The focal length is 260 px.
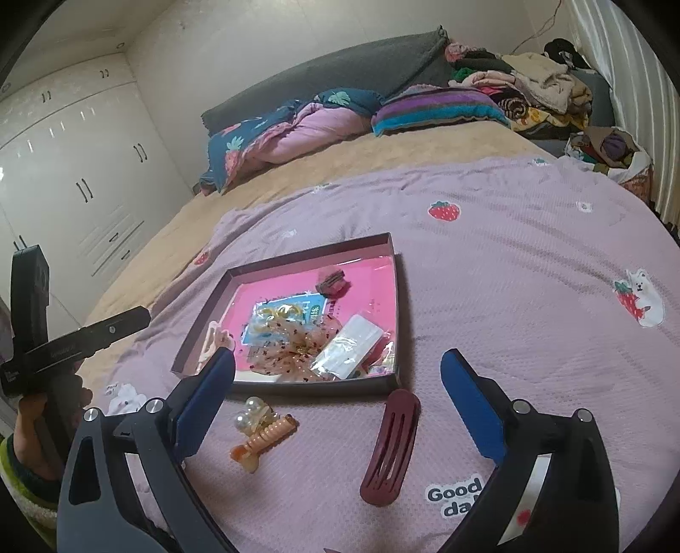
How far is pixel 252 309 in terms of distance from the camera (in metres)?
0.40

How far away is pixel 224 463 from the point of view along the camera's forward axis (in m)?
0.21

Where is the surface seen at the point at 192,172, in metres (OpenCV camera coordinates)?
(-1.624, -1.190, 2.414)

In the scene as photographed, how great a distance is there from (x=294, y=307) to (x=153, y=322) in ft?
1.17

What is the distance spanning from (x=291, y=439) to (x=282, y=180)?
0.97 meters

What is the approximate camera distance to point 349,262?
0.41 meters

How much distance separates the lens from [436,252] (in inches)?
13.89

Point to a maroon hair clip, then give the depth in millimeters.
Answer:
(391, 447), 186 millimeters

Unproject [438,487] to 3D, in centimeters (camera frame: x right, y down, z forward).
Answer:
(8.0, 16.5, 14.6)

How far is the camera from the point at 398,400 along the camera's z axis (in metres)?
0.20

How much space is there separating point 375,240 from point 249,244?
0.32m

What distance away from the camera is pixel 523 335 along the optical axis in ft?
0.70

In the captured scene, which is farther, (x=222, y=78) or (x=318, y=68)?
(x=222, y=78)

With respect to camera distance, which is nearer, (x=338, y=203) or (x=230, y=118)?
(x=338, y=203)

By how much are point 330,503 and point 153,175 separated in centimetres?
299.8

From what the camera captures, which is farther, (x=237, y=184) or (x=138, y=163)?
(x=138, y=163)

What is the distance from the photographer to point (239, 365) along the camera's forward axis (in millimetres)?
318

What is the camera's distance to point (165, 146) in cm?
217.4
